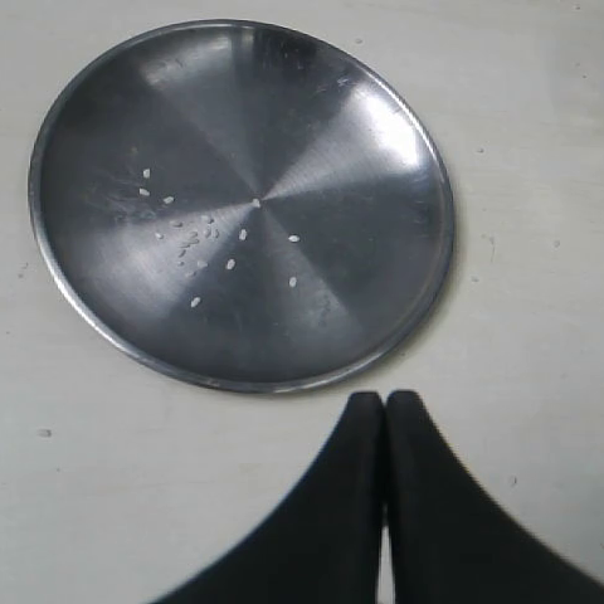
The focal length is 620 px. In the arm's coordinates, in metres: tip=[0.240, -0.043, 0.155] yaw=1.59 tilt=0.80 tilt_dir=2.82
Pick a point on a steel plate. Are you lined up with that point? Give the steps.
Steel plate: at (342, 151)
Going straight down, the gripper lands at: (255, 486)
Offset right in the image ≈ 0.033 m
Offset up in the image ≈ 0.170 m
Image right, in the arm's axes = (cos(yaw), sin(yaw)) = (cos(1.59), sin(1.59)) = (-0.019, 1.000)
Image up, in the arm's axes = (-sin(yaw), cos(yaw)) = (-1.000, -0.019)
Move = offset right × image right + offset up × image up = 0.033 × (-0.019, 1.000) + 0.170 × (-1.000, -0.019) = (-0.171, 0.030) m
New position = tip + move = (0.240, -0.043) + (-0.171, 0.030) = (0.069, -0.013) m
Length of the move = √((-0.171)² + 0.030²) = 0.174 m
Lined up (within 0.02 m)? 0.174 ≥ 0.02, so no
